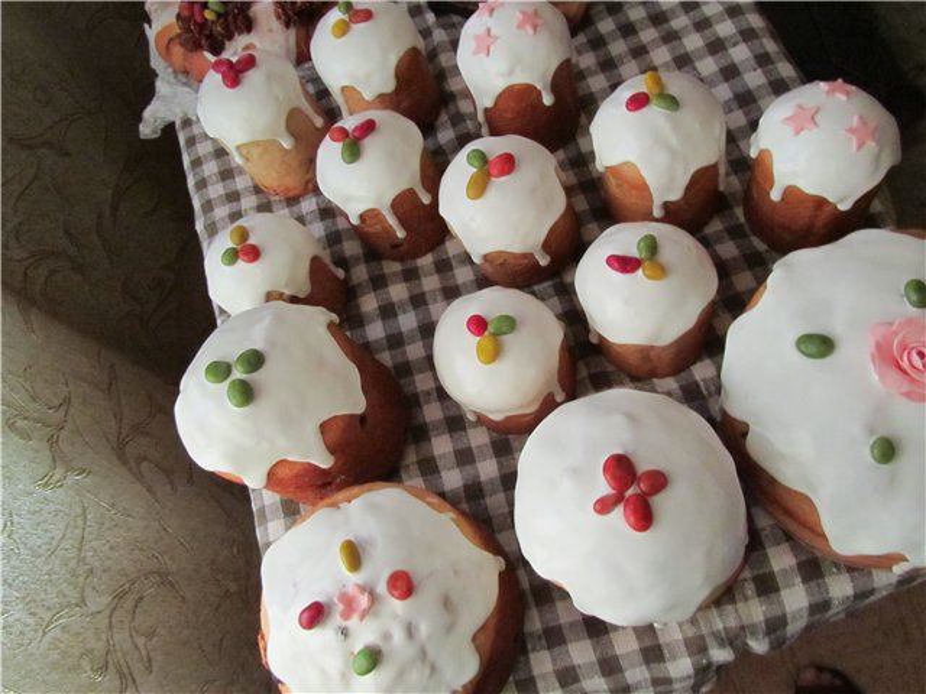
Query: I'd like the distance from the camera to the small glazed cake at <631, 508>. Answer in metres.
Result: 0.48 m.
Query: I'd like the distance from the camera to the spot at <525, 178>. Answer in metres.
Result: 0.59 m.
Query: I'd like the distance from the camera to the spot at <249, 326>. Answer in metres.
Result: 0.56 m.
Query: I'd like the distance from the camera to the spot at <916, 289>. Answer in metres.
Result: 0.49 m.
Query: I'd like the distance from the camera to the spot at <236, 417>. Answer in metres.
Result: 0.54 m.
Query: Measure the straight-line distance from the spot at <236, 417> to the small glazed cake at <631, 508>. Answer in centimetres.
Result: 19 cm.
